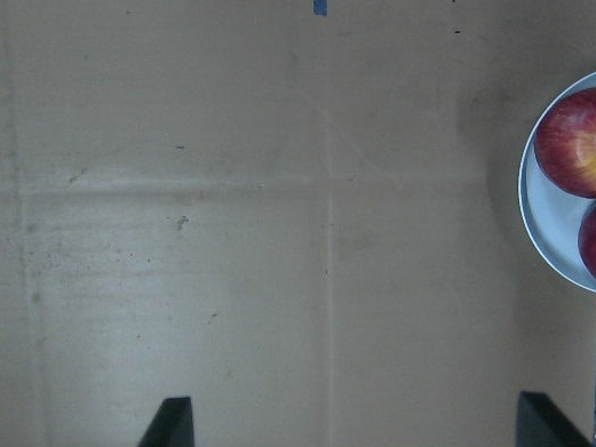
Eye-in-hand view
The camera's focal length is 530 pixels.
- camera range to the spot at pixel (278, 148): 0.43 m
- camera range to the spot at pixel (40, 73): 0.43 m
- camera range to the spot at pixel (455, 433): 0.46 m
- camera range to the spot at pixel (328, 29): 0.42 m
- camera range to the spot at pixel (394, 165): 0.43 m
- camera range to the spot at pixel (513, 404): 0.45 m
